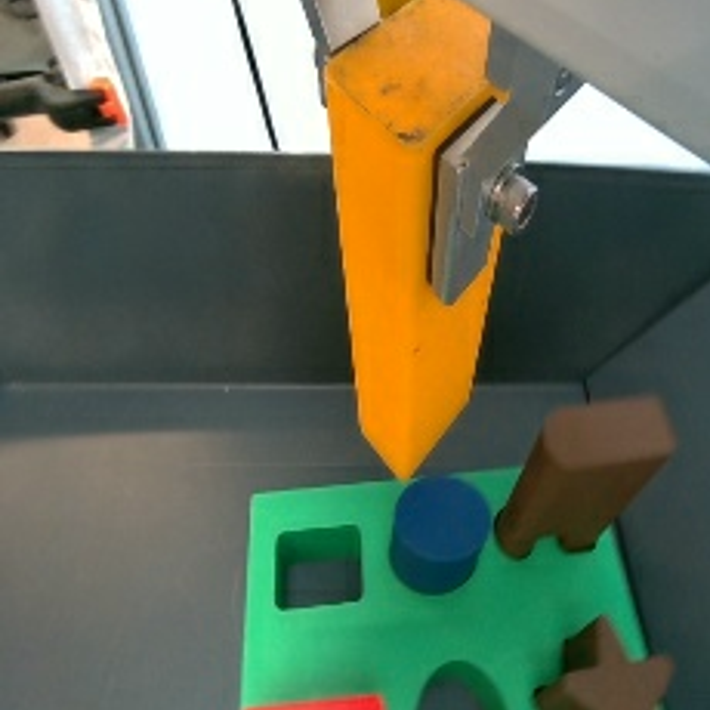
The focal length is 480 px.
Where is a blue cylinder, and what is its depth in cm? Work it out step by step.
Position in the image: (439, 529)
Edge pixels: (393, 528), (484, 543)
Size in pixels = sqrt((484 - 393)^2 + (543 - 528)^2) = 92 px
Actual size: about 4.8 cm
Depth = focal length * actual size / size in pixels = 480 * 4.8 / 92 = 25.0 cm
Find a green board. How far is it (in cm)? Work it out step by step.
Position in the image: (501, 634)
Edge pixels: (249, 591), (631, 607)
Size in pixels = sqrt((631 - 249)^2 + (607 - 591)^2) = 382 px
Actual size: about 22.9 cm
Depth = focal length * actual size / size in pixels = 480 * 22.9 / 382 = 28.8 cm
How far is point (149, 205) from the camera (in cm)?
32.6
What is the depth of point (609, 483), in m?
0.24
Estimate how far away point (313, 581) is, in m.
0.33
